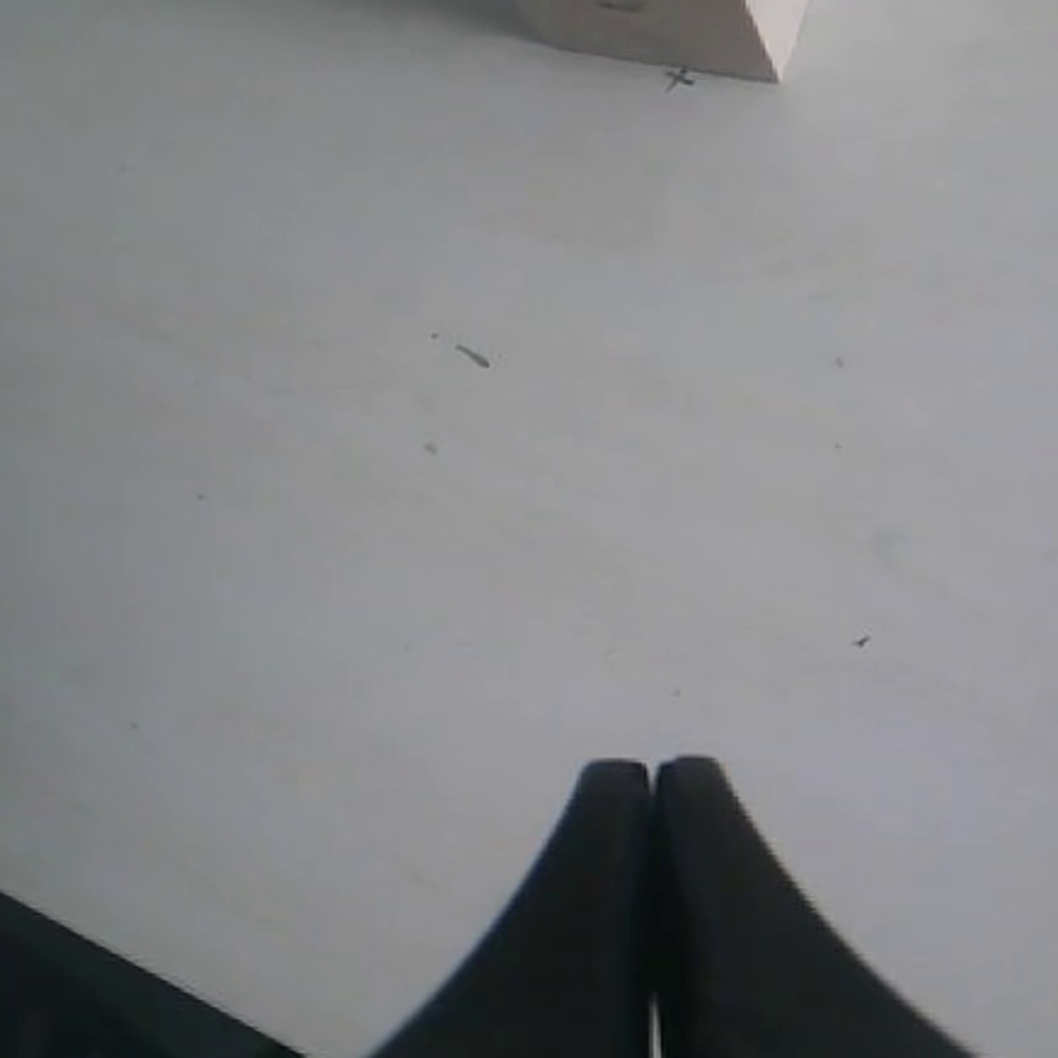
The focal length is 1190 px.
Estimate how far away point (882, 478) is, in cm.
32.9
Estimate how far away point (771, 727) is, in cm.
32.9
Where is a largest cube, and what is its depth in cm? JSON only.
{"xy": [667, 23], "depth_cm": 34.3}
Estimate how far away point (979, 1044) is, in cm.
30.0
